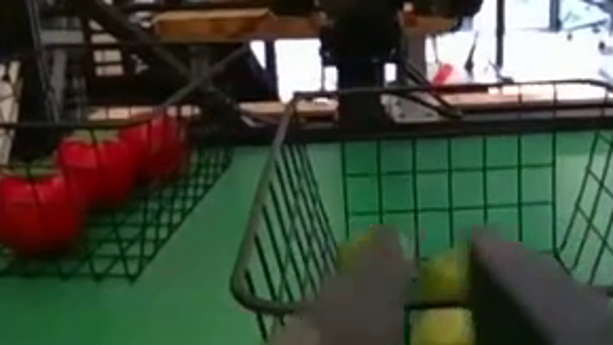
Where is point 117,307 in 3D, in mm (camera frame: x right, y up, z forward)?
(-123, -89, 474)

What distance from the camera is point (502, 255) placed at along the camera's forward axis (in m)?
0.090

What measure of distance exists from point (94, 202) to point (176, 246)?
111 mm

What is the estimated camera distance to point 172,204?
0.638 meters

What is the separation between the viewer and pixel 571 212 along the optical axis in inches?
21.44

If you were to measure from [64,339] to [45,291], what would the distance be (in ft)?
0.246

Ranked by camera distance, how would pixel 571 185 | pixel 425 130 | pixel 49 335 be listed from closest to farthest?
pixel 49 335 < pixel 571 185 < pixel 425 130

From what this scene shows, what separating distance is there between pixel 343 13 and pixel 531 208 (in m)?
0.229

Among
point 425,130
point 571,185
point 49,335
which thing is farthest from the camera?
point 425,130

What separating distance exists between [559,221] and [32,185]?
1.372 ft

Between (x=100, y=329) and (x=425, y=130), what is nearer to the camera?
(x=100, y=329)

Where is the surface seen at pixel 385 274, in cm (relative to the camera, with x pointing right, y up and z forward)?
(1.0, -1.3, 8.5)

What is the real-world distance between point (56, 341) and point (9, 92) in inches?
16.89

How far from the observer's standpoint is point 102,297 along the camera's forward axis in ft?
1.607

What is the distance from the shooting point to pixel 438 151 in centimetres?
70.0

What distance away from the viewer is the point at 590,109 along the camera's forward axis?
77.8 centimetres

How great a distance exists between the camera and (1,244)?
567 millimetres

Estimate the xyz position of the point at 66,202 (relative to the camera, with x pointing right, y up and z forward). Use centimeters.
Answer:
(-18.7, -2.3, 56.8)

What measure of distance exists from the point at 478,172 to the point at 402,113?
6.39 inches

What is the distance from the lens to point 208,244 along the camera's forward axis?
55.2 centimetres

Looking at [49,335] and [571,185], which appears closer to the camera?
[49,335]

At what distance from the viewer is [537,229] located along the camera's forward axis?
52.2 cm
